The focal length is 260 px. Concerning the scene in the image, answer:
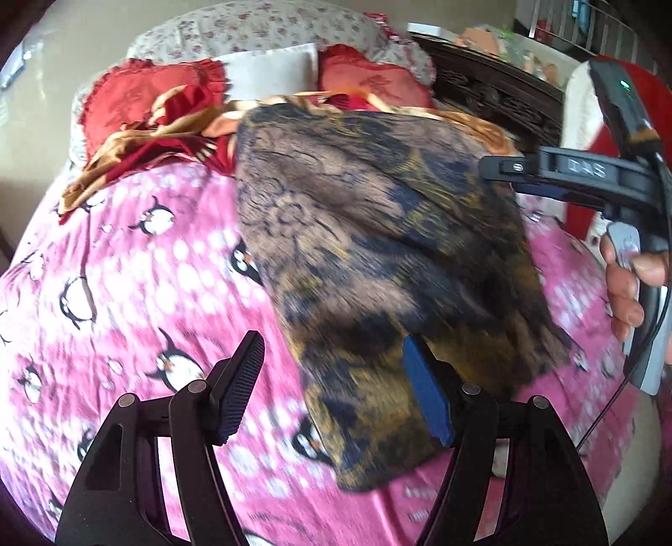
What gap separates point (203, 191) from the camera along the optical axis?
217 millimetres

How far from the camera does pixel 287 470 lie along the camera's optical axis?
12.3 centimetres

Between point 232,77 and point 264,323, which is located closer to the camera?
point 264,323

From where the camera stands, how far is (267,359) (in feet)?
0.534

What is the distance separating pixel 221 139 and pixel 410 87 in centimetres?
71.0

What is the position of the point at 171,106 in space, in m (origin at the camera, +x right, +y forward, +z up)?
(-0.190, 0.213, 0.199)

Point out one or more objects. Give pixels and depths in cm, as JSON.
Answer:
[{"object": "pink penguin bedspread", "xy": [125, 294], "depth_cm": 15.7}]

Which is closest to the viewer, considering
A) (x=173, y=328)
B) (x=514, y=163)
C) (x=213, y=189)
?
(x=514, y=163)

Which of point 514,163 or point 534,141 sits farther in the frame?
point 534,141

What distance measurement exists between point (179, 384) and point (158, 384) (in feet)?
0.062

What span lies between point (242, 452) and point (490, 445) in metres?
0.142

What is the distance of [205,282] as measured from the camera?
6.85 inches

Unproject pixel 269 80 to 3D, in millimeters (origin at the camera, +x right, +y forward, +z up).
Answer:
(-160, 502, 491)

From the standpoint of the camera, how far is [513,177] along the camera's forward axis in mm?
141

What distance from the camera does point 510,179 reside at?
5.63 inches

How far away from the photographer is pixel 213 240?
18.2cm

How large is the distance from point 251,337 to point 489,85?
1.243 metres

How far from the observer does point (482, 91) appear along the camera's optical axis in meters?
0.766
